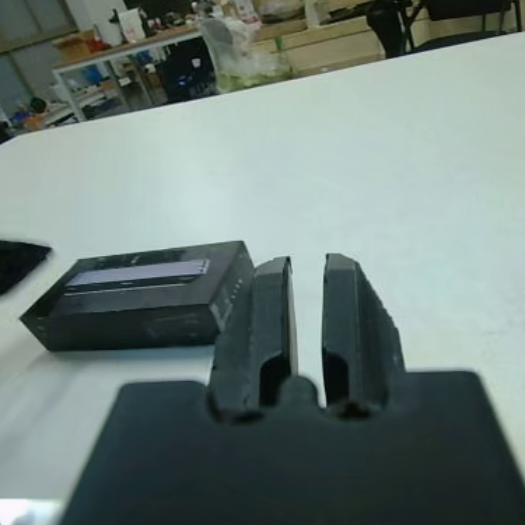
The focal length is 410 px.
Seen from the camera, the box at <128, 318> lies at a depth of 20.2 centimetres.
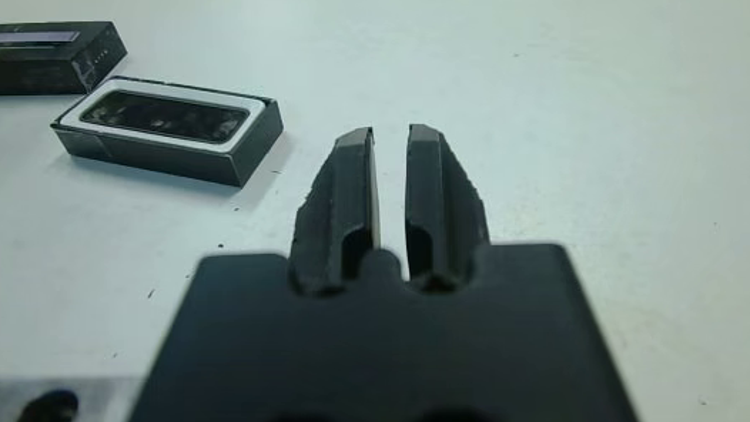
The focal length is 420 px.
Seen from the camera, the box at <228, 161> lies at a depth of 20.1 centimetres.
